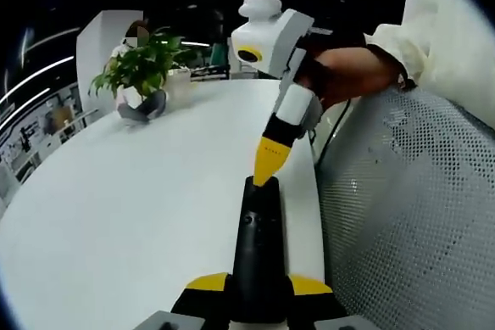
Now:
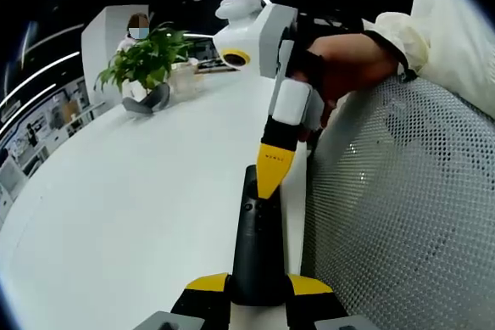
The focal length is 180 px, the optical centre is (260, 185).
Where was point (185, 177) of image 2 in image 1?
[186, 186]
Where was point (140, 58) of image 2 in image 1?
[136, 64]
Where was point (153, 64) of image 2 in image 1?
[149, 70]
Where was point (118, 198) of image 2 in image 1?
[116, 207]
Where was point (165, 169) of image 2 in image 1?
[165, 177]
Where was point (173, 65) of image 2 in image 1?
[170, 72]
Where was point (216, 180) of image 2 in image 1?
[219, 189]
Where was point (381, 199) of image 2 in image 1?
[387, 205]
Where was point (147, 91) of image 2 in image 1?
[143, 98]
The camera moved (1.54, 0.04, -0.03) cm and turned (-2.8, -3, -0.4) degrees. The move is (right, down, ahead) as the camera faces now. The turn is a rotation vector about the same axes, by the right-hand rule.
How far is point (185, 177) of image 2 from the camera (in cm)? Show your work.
Same point in image 1: (186, 186)
Lens distortion: too large to triangulate
Depth by eye ~ 21.7 cm
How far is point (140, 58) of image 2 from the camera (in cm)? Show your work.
Same point in image 1: (136, 64)
Lens distortion: too large to triangulate
Depth by eye ~ 37.4 cm
